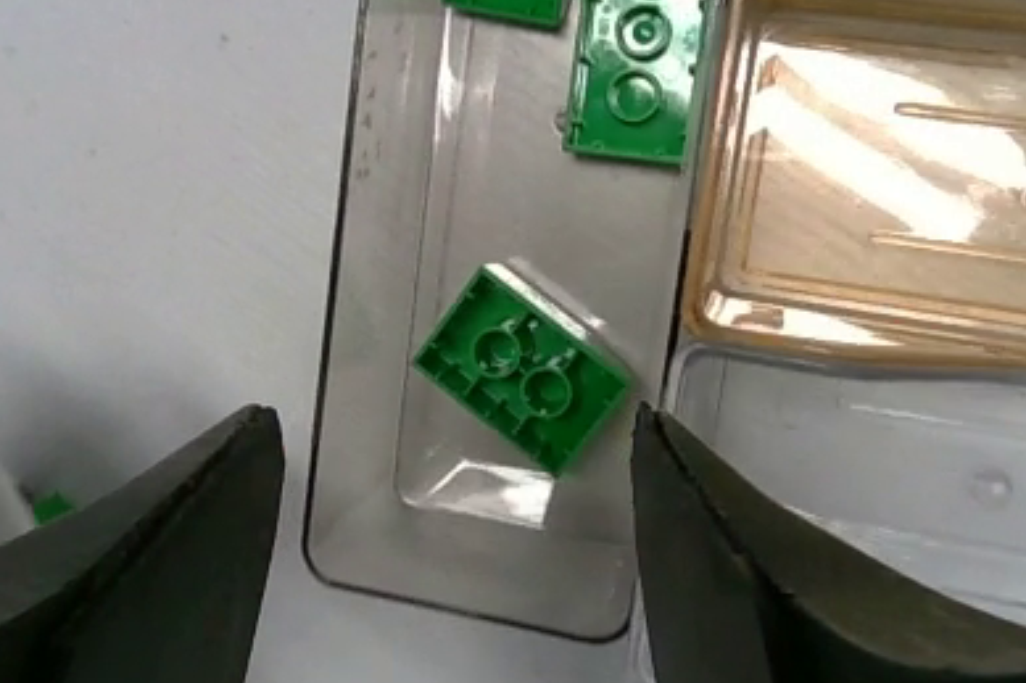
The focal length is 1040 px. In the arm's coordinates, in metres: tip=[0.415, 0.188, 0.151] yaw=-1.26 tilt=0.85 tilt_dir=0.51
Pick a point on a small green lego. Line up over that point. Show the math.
Small green lego: at (507, 354)
Going straight down, the gripper lands at: (574, 360)
Offset right in the image ≈ -0.016 m
Offset up in the image ≈ 0.001 m
Image right, in the arm's axes = (cos(yaw), sin(yaw)) = (cos(-1.26), sin(-1.26)) = (0.306, -0.952)
Image up, in the arm's axes = (-sin(yaw), cos(yaw)) = (0.952, 0.306)
Move = offset right × image right + offset up × image up = -0.016 × (0.306, -0.952) + 0.001 × (0.952, 0.306) = (-0.004, 0.016) m
Goal = tip + move = (0.415, 0.188) + (-0.004, 0.016) = (0.411, 0.204) m
Length of the move = √((-0.004)² + 0.016²) = 0.016 m
Lined up already (within 0.02 m)? 0.016 < 0.02, so yes
